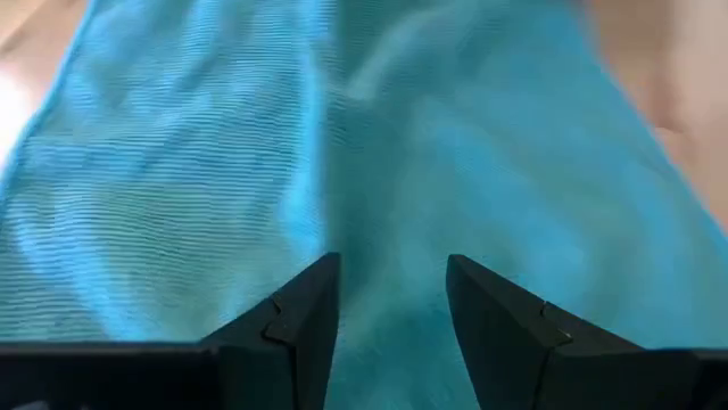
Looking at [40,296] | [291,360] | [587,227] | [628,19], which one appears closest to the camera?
[291,360]

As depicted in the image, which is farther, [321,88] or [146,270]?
[321,88]

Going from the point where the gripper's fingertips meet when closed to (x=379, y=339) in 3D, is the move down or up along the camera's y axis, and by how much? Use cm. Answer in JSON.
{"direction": "down", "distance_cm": 2.8}

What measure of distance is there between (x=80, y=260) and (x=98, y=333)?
2.6cm

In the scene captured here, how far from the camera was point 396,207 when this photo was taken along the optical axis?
0.507ft

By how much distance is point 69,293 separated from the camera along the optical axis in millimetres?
126

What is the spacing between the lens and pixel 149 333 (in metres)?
0.123

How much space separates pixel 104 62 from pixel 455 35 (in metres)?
0.167

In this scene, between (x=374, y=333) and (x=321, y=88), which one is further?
(x=321, y=88)

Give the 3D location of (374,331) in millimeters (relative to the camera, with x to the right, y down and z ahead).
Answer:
(3, 44, 132)

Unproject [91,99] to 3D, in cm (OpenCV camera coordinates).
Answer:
(-11.9, -4.7, 15.7)

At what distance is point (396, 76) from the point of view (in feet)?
0.579

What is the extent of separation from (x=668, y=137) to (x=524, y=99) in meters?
0.069

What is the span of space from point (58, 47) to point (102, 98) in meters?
0.035

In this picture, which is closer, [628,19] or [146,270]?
[146,270]

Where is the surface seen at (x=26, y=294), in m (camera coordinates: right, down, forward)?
(-0.117, 0.029, 0.125)

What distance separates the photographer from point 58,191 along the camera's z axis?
14.0cm

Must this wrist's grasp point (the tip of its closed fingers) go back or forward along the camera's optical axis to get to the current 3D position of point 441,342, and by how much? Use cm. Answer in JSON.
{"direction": "forward", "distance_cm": 2.3}

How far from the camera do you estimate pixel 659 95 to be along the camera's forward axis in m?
0.185

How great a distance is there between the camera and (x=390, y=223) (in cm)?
15.1

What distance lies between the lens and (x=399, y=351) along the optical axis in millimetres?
131

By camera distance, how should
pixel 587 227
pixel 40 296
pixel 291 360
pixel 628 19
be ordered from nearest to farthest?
pixel 291 360, pixel 40 296, pixel 587 227, pixel 628 19

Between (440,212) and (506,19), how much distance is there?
4.70 inches

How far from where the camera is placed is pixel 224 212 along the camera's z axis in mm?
143

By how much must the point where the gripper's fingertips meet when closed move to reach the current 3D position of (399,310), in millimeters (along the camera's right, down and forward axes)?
(2, 19, 27)

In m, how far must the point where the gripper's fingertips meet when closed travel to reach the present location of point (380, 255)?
0.036

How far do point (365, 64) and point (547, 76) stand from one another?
9.8 cm
